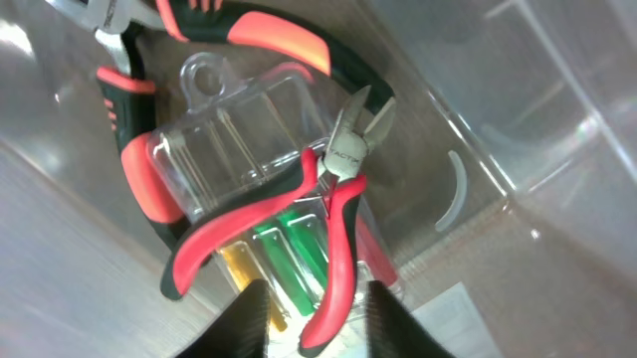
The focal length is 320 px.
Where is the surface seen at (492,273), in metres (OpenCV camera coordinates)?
(0.089, 0.049, 0.162)

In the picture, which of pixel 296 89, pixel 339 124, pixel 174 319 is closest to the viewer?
pixel 339 124

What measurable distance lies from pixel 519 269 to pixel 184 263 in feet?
0.512

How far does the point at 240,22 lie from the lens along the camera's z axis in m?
0.113

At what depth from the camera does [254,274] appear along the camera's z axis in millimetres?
141

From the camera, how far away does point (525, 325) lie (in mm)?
172

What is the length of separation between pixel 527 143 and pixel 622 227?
0.064 m

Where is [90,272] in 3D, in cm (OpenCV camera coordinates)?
(-12.8, 5.4, 18.1)

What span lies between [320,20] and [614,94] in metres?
0.122

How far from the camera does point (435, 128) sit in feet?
0.453

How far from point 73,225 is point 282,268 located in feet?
0.391

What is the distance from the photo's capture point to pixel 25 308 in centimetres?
19.5

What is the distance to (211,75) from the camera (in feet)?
0.440

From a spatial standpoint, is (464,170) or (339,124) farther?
(464,170)

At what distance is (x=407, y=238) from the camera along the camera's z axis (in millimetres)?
158

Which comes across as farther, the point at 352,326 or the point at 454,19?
the point at 352,326

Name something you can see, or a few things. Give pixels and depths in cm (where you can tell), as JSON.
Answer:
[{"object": "clear bit case", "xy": [239, 129]}, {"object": "red-handled cutters", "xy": [335, 166], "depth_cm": 10.9}]

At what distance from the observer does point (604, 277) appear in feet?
0.519
